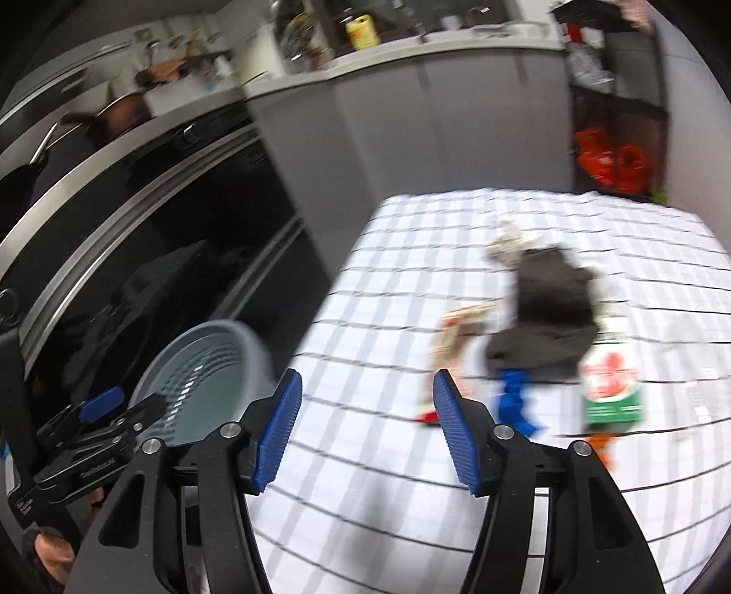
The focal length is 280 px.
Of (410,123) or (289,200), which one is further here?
(410,123)

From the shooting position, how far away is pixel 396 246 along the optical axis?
0.391m

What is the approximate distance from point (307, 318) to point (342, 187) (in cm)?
51.0

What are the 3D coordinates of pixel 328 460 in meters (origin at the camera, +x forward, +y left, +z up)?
(0.210, 0.032, -0.124)

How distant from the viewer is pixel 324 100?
0.801 m

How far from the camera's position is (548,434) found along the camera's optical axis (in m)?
0.166

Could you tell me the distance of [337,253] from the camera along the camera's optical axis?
971 millimetres

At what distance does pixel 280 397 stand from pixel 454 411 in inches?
2.39

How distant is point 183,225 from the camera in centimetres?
43.7

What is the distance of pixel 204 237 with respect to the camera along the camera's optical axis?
48.6 centimetres

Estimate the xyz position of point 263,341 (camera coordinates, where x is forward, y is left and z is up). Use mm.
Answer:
(660, 256, -73)

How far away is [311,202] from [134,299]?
59.3 cm

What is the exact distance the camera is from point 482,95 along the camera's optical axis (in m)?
0.696

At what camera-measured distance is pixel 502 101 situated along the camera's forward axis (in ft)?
2.246

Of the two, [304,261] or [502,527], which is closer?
[502,527]

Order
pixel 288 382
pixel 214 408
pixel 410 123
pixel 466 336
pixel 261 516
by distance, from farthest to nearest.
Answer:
pixel 410 123
pixel 214 408
pixel 466 336
pixel 261 516
pixel 288 382
